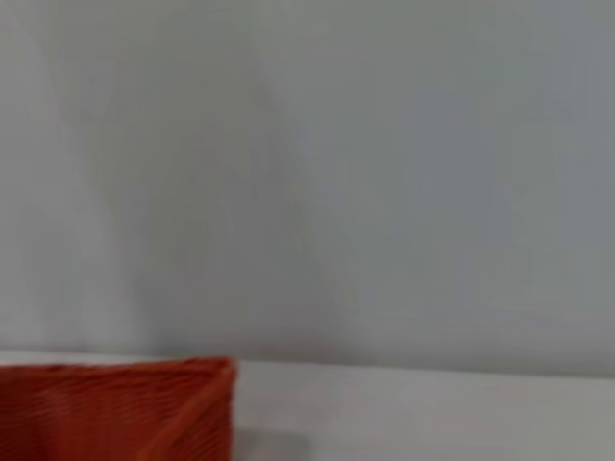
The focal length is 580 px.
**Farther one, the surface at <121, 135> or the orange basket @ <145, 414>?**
The surface at <121, 135> is further away.

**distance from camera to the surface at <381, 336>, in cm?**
The depth is 60.6 cm.

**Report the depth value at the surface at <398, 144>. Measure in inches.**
I'd say 20.7 in.

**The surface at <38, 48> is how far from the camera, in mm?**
I'd say 619 mm.

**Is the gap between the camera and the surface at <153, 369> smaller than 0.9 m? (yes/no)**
Yes.

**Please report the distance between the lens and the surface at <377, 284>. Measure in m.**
Close to 0.588 m.

